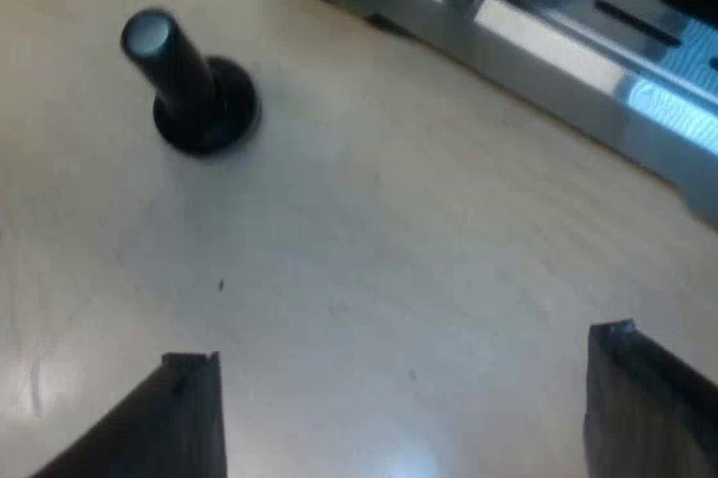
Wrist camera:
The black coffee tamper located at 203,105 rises 6.9 cm from the table.
